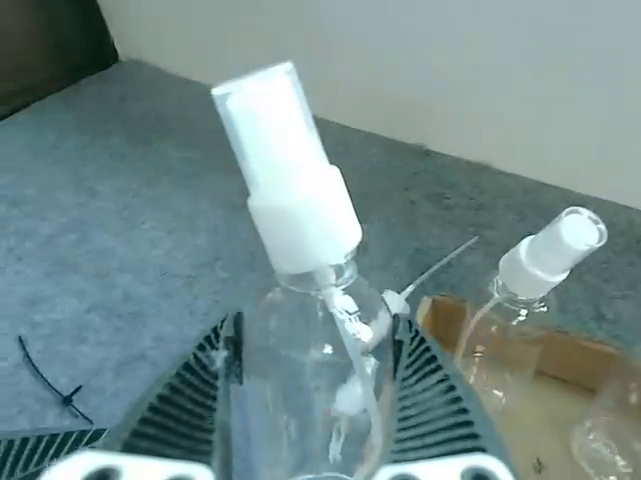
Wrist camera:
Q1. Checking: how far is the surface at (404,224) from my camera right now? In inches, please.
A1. 14.5

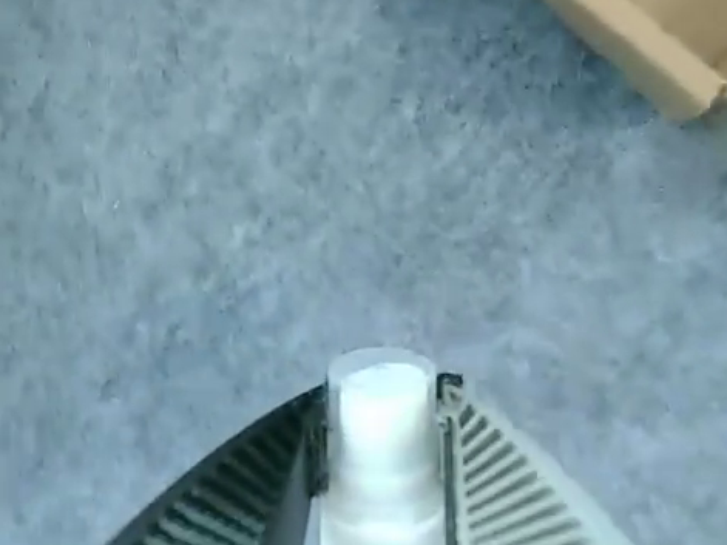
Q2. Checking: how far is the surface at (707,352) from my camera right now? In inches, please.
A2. 6.9

